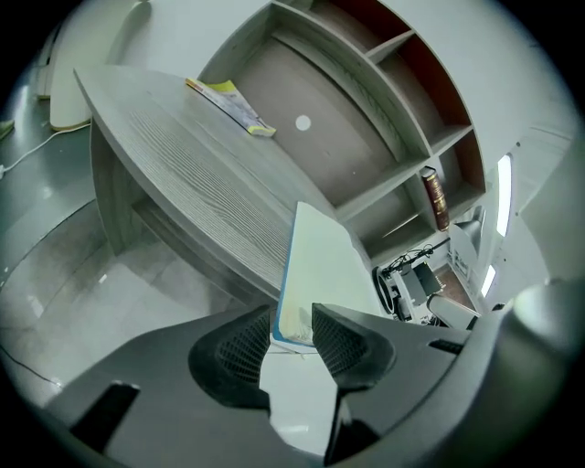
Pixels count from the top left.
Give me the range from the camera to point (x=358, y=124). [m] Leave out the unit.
0.344
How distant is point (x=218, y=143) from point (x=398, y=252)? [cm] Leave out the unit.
60.7
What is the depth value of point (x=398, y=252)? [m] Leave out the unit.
0.438
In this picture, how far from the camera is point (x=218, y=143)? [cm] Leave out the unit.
15.1
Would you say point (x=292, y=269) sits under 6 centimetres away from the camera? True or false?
False.
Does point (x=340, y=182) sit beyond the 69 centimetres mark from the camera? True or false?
False.
